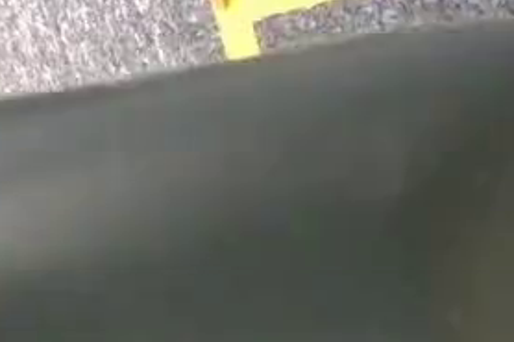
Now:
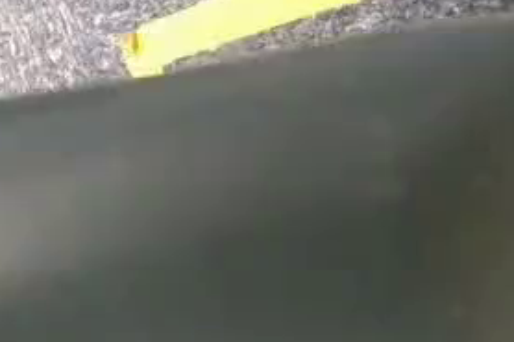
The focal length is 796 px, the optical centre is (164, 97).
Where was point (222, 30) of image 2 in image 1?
out of view
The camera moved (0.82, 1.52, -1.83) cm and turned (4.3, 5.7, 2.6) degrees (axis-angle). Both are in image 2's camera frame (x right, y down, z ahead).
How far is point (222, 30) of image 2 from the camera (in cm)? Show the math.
Match in image 1: out of view, so can't triangulate
Estimated depth ≈ 76.8 cm
